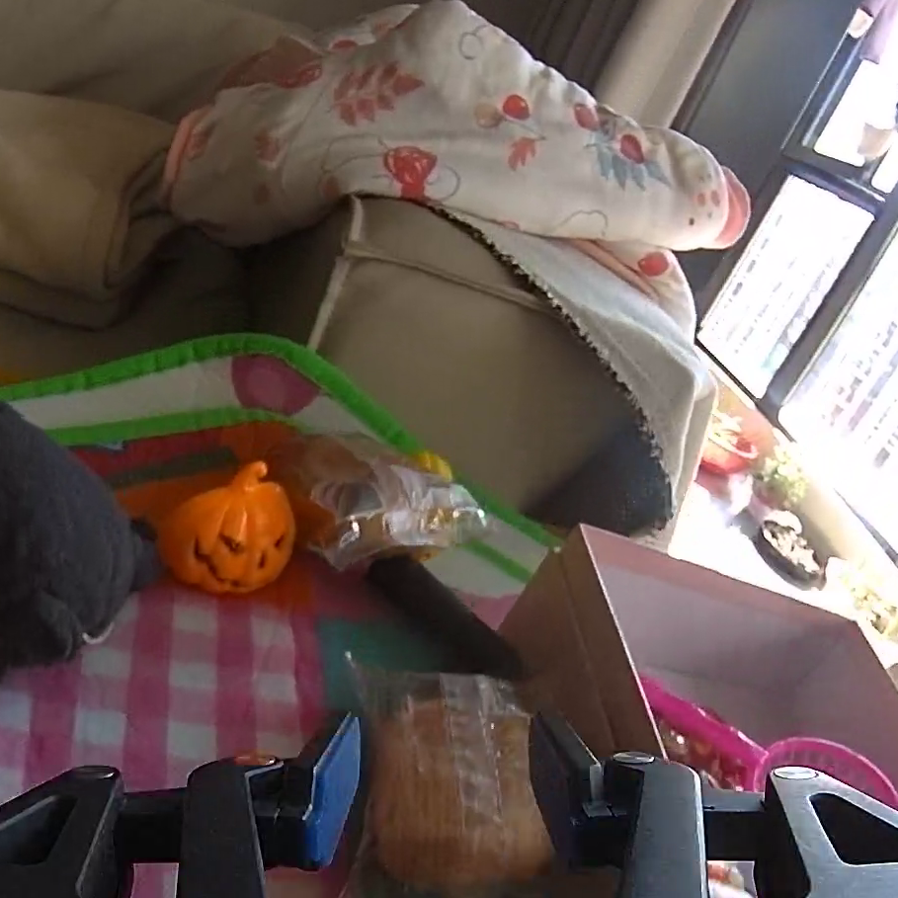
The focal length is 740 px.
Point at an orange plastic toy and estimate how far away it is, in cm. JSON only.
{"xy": [228, 539], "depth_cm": 26.9}
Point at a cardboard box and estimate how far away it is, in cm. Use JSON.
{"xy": [607, 611], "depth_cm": 26.7}
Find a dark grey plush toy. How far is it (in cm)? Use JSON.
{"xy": [8, 534], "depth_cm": 18.1}
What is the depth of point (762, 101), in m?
0.813
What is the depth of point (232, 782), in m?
0.091
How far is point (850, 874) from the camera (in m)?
0.064
